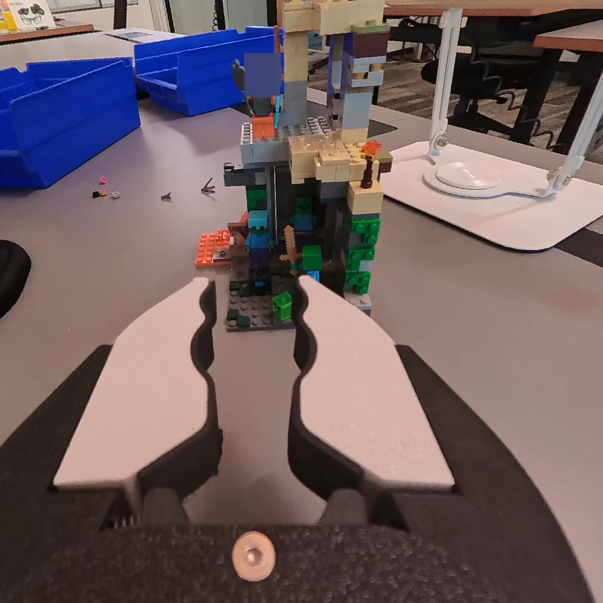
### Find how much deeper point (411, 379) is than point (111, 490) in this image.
approximately 30 millimetres

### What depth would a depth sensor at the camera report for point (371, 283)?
approximately 285 millimetres

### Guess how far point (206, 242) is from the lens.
approximately 321 millimetres

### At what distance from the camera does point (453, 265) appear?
approximately 303 millimetres

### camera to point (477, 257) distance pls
approximately 310 millimetres

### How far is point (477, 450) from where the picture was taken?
approximately 73 millimetres

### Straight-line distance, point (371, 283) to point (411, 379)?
approximately 202 millimetres

